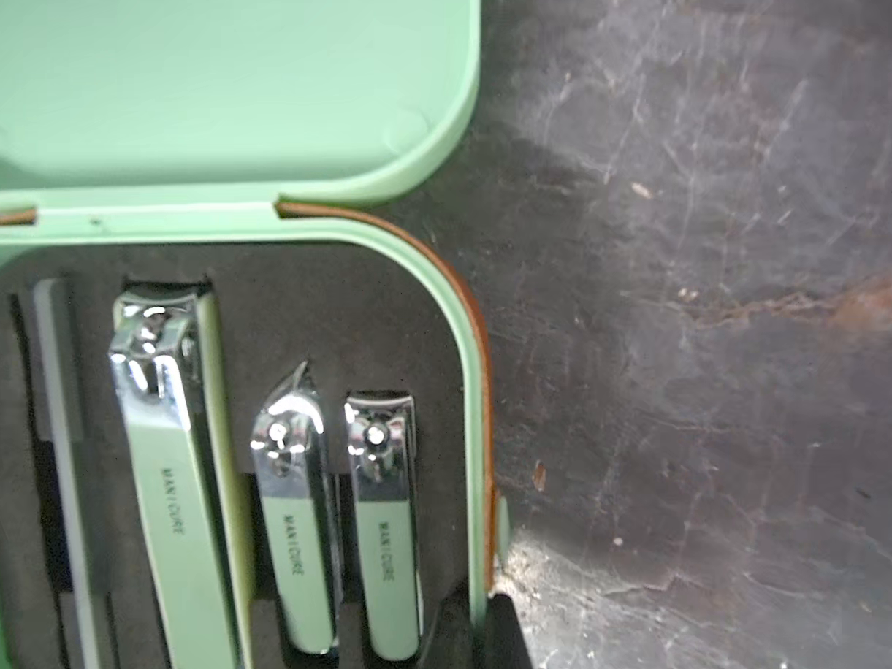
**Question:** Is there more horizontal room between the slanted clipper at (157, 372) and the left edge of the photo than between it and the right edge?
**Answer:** no

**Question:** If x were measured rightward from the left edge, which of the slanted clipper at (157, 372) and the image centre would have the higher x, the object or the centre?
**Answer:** the centre

